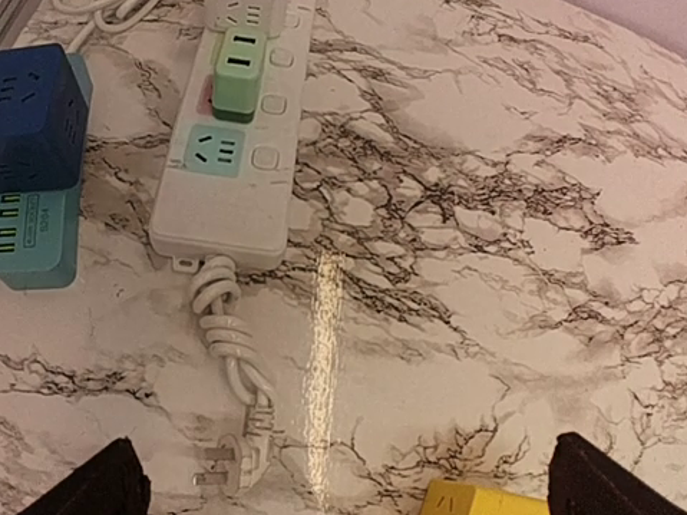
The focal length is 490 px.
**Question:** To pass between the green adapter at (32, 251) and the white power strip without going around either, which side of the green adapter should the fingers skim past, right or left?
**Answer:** right

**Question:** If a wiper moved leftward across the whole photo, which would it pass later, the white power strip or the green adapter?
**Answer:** the green adapter

